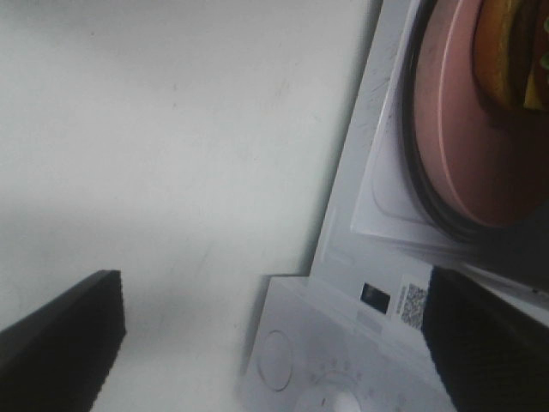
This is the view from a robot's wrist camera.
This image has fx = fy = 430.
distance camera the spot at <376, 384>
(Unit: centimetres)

22 centimetres.

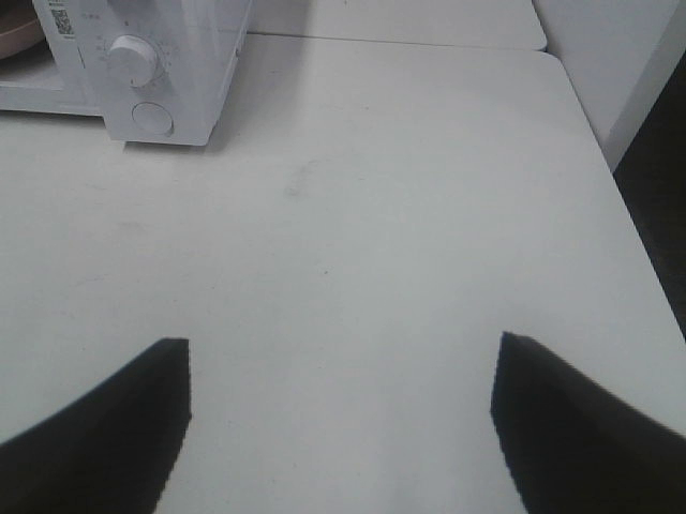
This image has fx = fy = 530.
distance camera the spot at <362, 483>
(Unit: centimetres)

33 centimetres.

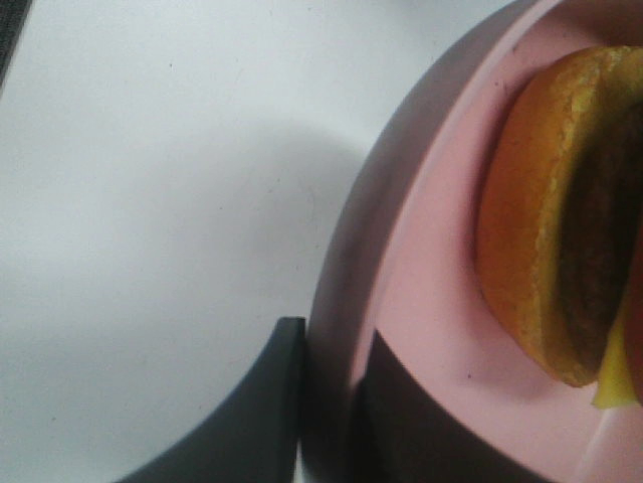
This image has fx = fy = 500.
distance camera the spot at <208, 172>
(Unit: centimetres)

26 centimetres.

